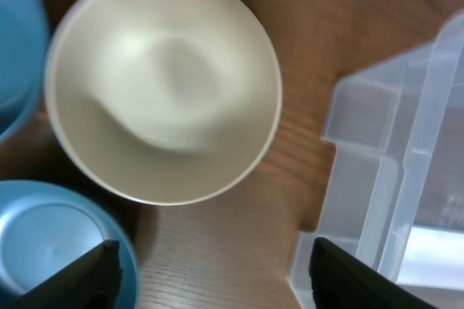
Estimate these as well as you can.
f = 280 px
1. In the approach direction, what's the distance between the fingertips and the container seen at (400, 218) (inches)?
The container seen at (400, 218): 7.4in.
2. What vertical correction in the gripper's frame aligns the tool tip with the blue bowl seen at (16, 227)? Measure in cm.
You'd move 10.0cm down.
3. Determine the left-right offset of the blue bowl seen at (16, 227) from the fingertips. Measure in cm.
17.7cm left, roughly.
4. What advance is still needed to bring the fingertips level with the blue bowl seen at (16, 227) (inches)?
The blue bowl seen at (16, 227) is 5.1in ahead.
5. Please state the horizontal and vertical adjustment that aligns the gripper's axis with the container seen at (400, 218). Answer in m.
Go 0.225m right and 0.137m down.
